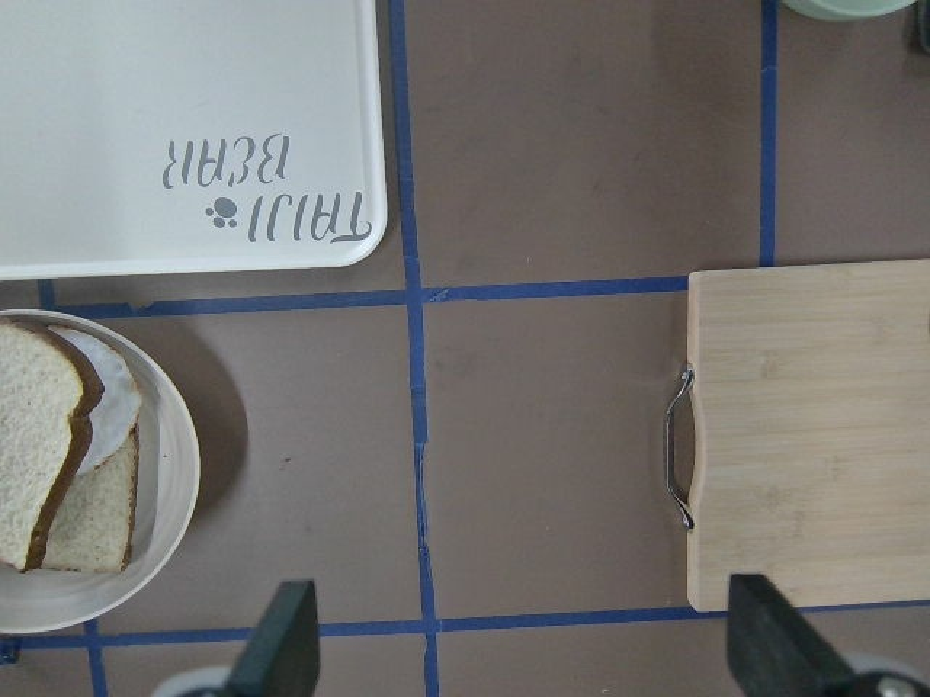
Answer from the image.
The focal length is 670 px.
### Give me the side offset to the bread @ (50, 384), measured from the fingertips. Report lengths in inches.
left: 10.6 in

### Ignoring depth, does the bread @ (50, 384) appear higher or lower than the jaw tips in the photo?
higher

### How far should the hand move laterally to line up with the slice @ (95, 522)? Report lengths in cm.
left: 26.6 cm

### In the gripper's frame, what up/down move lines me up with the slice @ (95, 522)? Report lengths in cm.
down: 8.7 cm

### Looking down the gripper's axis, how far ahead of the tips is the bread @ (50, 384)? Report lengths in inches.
10.0 in

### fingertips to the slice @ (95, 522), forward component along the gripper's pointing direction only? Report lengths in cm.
28.9 cm

